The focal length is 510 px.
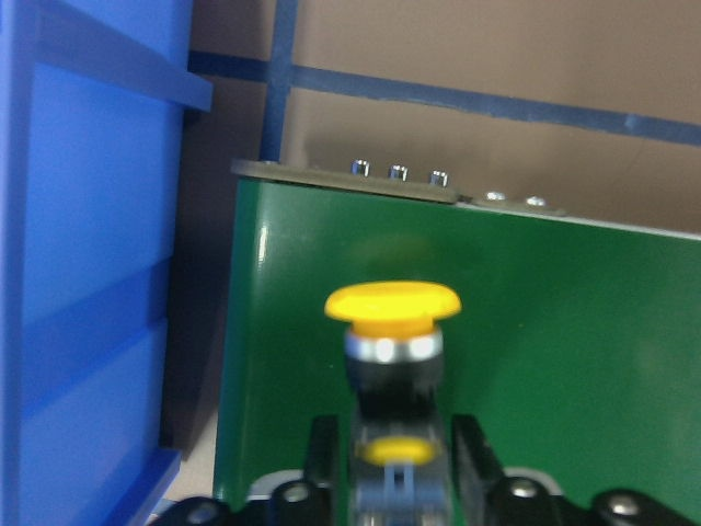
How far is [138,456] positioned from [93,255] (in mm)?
116

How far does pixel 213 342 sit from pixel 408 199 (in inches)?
5.40

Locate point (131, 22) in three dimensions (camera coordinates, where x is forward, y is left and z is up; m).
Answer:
(0.169, 0.074, 0.081)

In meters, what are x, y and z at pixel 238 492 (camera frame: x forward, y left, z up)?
(0.194, 0.044, -0.087)

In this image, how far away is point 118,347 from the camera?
20.0cm

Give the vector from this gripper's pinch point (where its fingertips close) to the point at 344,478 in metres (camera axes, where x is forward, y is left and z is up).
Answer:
(0.020, 0.016, -0.018)

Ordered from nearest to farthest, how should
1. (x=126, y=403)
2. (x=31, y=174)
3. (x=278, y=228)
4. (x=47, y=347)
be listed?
(x=31, y=174) → (x=47, y=347) → (x=278, y=228) → (x=126, y=403)

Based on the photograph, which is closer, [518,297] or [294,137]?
[518,297]

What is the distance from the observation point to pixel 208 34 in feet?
0.768

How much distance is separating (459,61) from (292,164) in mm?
91

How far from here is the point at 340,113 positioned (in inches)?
9.44

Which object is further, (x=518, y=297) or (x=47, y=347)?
(x=518, y=297)

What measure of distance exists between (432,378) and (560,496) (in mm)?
54

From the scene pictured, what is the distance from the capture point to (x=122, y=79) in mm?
154

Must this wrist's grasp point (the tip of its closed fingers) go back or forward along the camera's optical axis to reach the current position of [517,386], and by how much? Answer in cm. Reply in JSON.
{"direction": "forward", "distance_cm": 2.4}

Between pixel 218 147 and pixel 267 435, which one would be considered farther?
pixel 218 147

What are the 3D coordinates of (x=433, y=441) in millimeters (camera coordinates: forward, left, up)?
(151, -24, -52)

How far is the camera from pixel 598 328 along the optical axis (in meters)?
0.180

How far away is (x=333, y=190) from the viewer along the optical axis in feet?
0.577

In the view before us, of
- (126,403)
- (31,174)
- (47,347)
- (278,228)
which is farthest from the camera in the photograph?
(126,403)

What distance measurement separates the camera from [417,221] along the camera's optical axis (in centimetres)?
17.5

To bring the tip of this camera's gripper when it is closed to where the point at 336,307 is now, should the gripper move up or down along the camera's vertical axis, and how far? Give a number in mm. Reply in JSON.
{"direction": "up", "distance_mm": 43}

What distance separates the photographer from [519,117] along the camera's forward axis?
23.7cm

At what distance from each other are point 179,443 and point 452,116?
21.7 cm

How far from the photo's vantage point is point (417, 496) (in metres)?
0.142

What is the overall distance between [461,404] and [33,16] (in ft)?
0.559

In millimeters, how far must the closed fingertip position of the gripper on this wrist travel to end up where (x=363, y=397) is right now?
18
